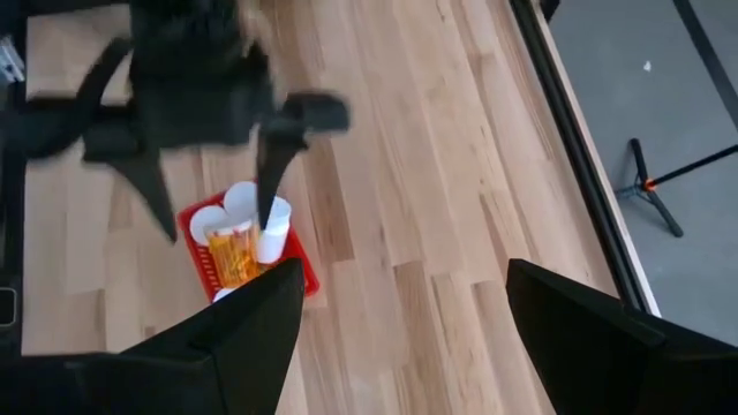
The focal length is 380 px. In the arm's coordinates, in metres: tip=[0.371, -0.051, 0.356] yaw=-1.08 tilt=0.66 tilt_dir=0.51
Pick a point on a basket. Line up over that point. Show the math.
Basket: pixel (196, 253)
Where the gripper would land: (386, 313)
Offset right in the image ≈ -0.220 m
Offset up in the image ≈ 0.063 m
Image right, in the arm's axes = (cos(yaw), sin(yaw)) = (cos(-1.08), sin(-1.08)) = (0.471, -0.882)
Image up, in the arm's axes = (-sin(yaw), cos(yaw)) = (0.882, 0.471)
Move = offset right · image right + offset up · image up = -0.220 · (0.471, -0.882) + 0.063 · (0.882, 0.471) = (-0.048, 0.224) m
Target = tip + move = (0.371, -0.051) + (-0.048, 0.224) = (0.323, 0.173) m
Length of the move = √((-0.048)² + 0.224²) = 0.229 m
Lined up already (within 0.02 m)? 0.229 ≥ 0.02, so no
